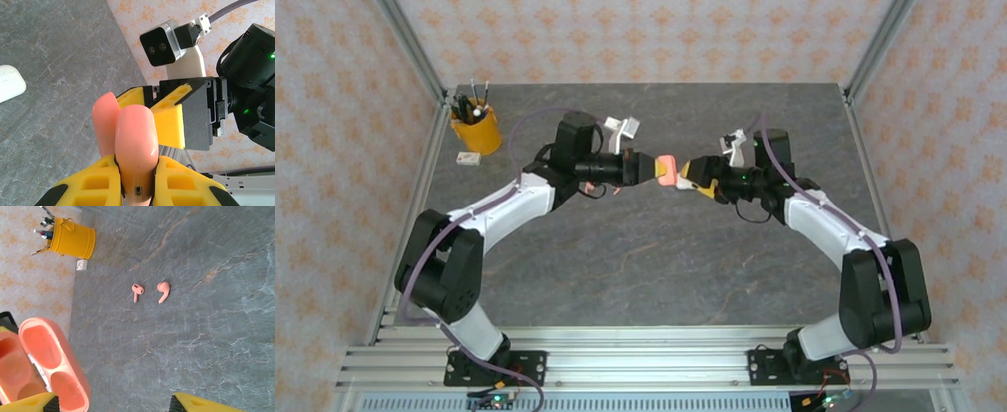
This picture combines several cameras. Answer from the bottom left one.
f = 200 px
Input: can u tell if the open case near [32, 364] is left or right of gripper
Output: Left.
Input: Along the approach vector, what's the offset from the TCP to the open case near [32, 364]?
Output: ~0.025 m.
